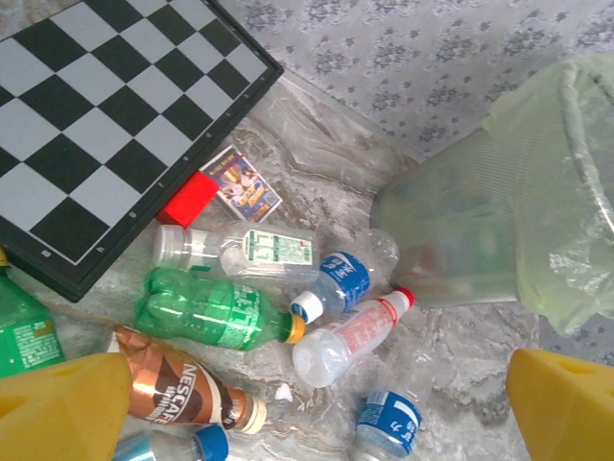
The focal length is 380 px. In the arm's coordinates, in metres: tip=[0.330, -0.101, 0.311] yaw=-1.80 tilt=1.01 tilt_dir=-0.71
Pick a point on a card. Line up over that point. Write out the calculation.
Card: at (245, 183)
Going straight down, the gripper lands at: (120, 383)
Offset right in the image ≈ 0.094 m
Offset up in the image ≈ 0.213 m
Image right, in the arm's axes = (cos(yaw), sin(yaw)) = (cos(-1.80), sin(-1.80)) = (-0.227, -0.974)
Image up, in the arm's axes = (-sin(yaw), cos(yaw)) = (0.974, -0.227)
Move = offset right * image right + offset up * image up = 0.094 * (-0.227, -0.974) + 0.213 * (0.974, -0.227) = (0.186, -0.140) m
Goal = tip + move = (0.330, -0.101) + (0.186, -0.140) = (0.516, -0.241) m
Length of the move = sqrt(0.186^2 + (-0.140)^2) = 0.233 m
Lined up already (within 0.02 m)? 0.233 >= 0.02, so no
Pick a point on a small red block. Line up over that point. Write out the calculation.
Small red block: at (188, 199)
Going straight down, the gripper lands at: (120, 383)
Offset right in the image ≈ 0.032 m
Offset up in the image ≈ 0.171 m
Image right, in the arm's axes = (cos(yaw), sin(yaw)) = (cos(-1.80), sin(-1.80)) = (-0.227, -0.974)
Image up, in the arm's axes = (-sin(yaw), cos(yaw)) = (0.974, -0.227)
Move = offset right * image right + offset up * image up = 0.032 * (-0.227, -0.974) + 0.171 * (0.974, -0.227) = (0.159, -0.070) m
Goal = tip + move = (0.330, -0.101) + (0.159, -0.070) = (0.489, -0.171) m
Length of the move = sqrt(0.159^2 + (-0.070)^2) = 0.174 m
Lined up already (within 0.02 m)? 0.174 >= 0.02, so no
